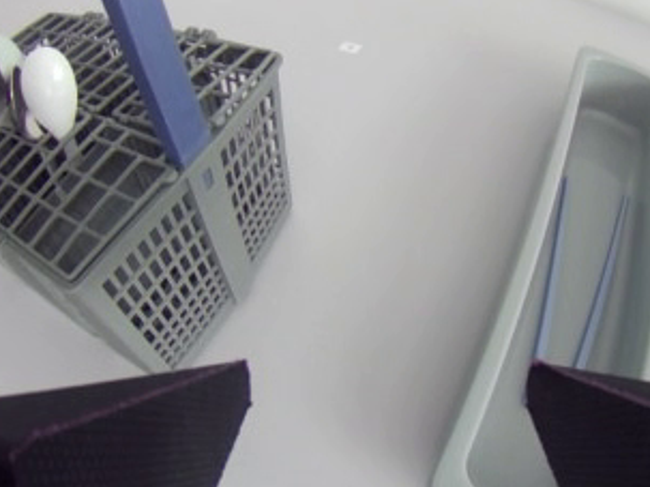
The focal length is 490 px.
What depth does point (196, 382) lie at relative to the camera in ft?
0.269

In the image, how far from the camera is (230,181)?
22.6 cm

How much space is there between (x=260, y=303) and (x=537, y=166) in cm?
22.4

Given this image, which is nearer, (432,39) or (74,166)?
(74,166)

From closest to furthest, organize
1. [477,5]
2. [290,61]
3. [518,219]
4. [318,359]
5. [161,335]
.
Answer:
[161,335], [318,359], [518,219], [290,61], [477,5]

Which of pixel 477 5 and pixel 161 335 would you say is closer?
pixel 161 335

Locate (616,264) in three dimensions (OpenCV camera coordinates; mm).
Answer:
(192, 14, 282)

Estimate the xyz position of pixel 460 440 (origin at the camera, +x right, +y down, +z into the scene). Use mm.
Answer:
(58, 88, 199)

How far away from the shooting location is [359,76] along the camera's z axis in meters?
0.408

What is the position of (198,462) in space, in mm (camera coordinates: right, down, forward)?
(-25, 40, 82)

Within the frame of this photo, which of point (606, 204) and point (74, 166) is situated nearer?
point (74, 166)

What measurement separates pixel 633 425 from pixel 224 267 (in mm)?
208

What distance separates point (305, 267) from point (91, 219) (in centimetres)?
14.8

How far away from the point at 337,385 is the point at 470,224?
0.138 m

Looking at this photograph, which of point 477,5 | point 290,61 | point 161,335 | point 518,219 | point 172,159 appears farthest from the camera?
point 477,5

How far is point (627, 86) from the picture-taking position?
13.05 inches

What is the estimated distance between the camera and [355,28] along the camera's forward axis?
1.498 ft

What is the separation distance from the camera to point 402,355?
26.2 cm

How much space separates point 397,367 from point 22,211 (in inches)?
8.09

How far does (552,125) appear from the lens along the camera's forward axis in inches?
14.39

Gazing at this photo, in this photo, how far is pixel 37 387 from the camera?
260 mm

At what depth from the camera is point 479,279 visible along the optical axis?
0.287 meters

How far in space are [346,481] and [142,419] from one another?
0.188 metres
